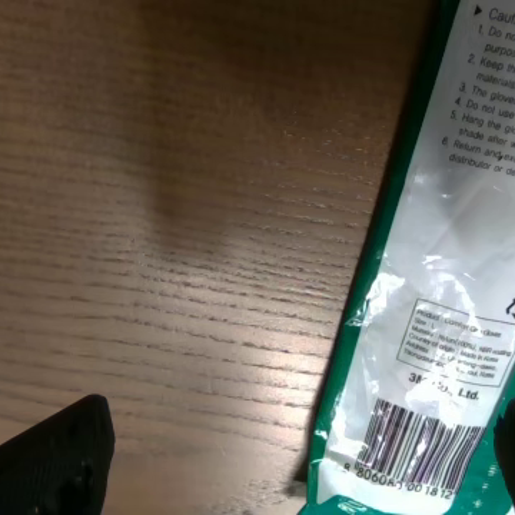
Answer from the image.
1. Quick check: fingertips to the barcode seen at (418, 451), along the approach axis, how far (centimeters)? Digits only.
3.8
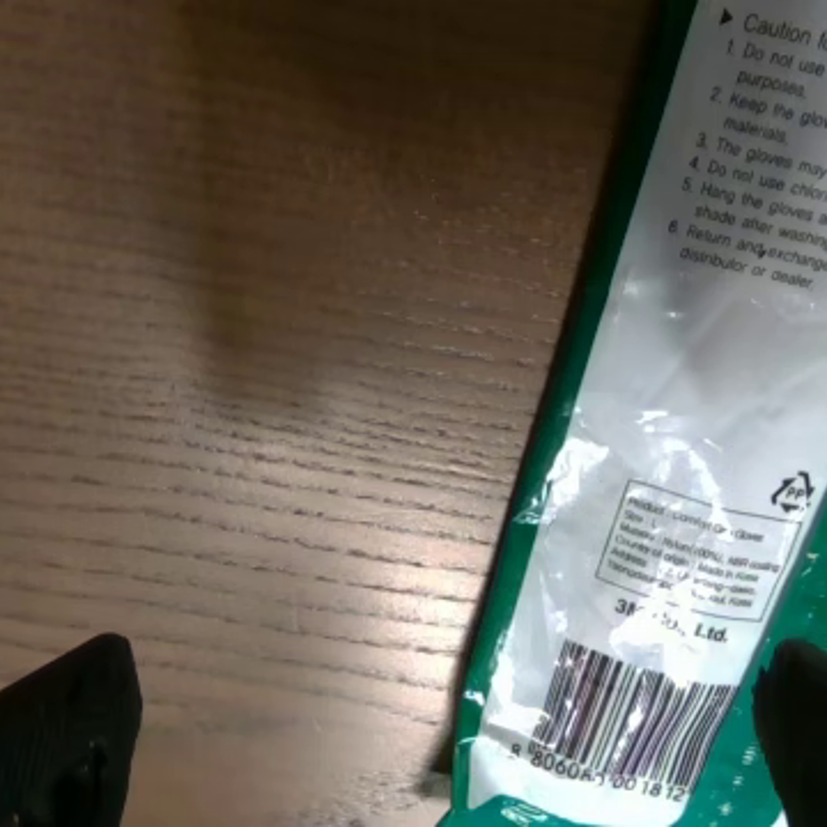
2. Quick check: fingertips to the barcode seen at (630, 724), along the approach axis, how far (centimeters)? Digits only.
3.8
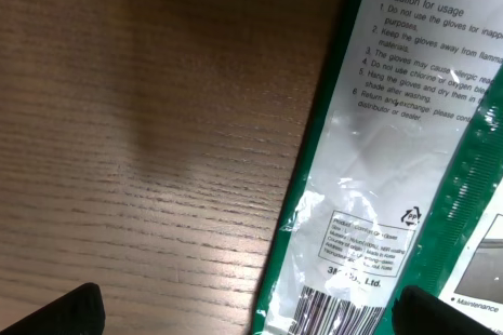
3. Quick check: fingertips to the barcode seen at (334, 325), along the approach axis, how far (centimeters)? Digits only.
3.8
